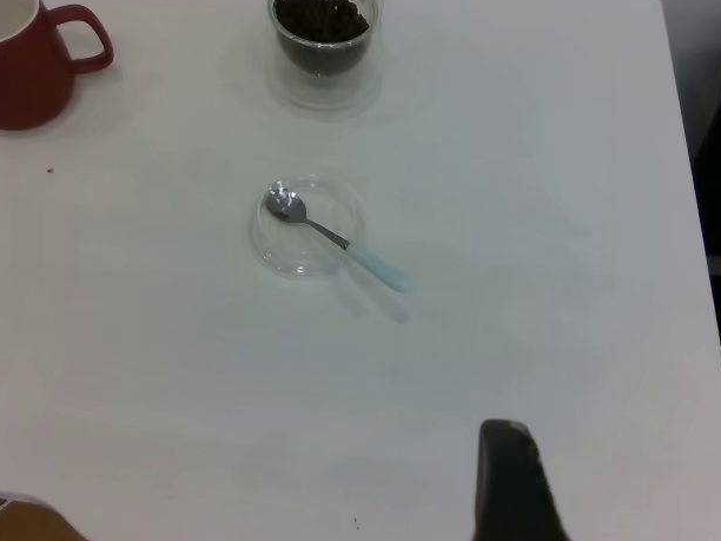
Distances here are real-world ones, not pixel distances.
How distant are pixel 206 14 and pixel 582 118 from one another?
1.137 feet

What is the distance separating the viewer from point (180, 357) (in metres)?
0.484

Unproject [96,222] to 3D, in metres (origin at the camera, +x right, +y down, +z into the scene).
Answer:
(-0.195, -0.036, 0.533)

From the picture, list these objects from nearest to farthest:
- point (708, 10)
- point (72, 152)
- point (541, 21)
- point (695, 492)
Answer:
1. point (695, 492)
2. point (72, 152)
3. point (541, 21)
4. point (708, 10)

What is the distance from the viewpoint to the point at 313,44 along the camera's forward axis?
1.756 feet

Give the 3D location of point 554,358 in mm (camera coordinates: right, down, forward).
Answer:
(136, 62, 504)

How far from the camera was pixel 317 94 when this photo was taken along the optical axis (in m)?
0.615

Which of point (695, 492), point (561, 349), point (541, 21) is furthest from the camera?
point (541, 21)

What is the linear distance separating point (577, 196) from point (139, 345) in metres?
0.354

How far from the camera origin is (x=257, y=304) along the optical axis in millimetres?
508

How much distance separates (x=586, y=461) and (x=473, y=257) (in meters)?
0.165

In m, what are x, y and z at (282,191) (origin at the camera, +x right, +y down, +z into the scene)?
(-0.061, -0.061, 0.557)

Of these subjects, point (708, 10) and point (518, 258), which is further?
point (708, 10)

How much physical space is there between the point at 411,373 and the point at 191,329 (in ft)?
0.507

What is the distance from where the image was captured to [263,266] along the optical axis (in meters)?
0.525

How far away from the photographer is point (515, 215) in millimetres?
565

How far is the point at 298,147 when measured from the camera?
584 millimetres

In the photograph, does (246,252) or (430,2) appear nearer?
(246,252)

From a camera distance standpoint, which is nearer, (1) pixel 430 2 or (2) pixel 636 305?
(2) pixel 636 305

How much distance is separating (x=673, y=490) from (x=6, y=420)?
0.425m

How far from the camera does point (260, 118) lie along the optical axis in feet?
1.958

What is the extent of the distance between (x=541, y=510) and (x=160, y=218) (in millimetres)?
482

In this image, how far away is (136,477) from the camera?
1.451 ft
